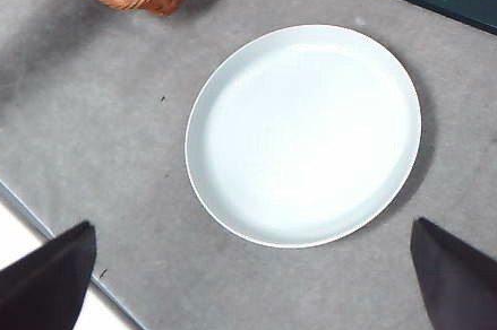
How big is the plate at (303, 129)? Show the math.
Actual span ≈ 18.4 cm
Opposite edges: (194, 190), (411, 82)
Span in the image = √((411 - 194)² + (190 - 82)²) = 242 px
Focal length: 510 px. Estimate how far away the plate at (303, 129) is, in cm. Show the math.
Distance from the camera = focal length × actual span / span in the image = 510 × 18.4 / 242 = 38.8 cm
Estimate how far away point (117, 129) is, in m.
0.472
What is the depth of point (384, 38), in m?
0.420
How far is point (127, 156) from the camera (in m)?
0.455
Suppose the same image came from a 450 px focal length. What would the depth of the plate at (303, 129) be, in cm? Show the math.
Distance from the camera = focal length × actual span / span in the image = 450 × 18.4 / 242 = 34.2 cm
